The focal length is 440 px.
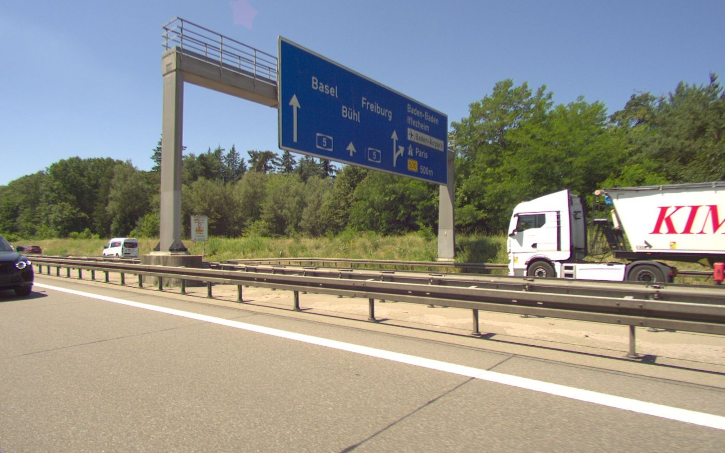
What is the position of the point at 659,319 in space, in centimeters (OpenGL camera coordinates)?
(326, -100, -501)

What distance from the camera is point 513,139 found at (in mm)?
35620

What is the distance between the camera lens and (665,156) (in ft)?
123

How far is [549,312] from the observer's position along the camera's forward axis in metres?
5.71

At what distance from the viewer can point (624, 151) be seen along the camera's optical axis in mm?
34253

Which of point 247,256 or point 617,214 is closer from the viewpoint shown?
point 617,214

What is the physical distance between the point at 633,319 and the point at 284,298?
26.6 ft

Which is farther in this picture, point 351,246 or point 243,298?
point 351,246

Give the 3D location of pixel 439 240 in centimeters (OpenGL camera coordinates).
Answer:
(571, -103, -3317)

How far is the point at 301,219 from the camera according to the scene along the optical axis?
72.3m

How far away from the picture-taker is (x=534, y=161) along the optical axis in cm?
3592

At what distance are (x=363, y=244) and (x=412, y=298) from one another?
93.3ft

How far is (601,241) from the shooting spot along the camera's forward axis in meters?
17.2

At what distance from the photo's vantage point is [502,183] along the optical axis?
118ft

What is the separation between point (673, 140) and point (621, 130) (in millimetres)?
4021

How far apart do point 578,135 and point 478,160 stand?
7915 mm

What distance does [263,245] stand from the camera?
146 ft

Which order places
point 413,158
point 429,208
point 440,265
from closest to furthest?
point 413,158 < point 440,265 < point 429,208

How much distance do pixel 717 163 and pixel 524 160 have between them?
1440cm

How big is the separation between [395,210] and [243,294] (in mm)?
31110

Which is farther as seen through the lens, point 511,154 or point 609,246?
point 511,154

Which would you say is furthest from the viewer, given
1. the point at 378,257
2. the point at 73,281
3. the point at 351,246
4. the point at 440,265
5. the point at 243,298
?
the point at 351,246

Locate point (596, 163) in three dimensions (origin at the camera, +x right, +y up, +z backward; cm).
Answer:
(1777, 462, -3466)
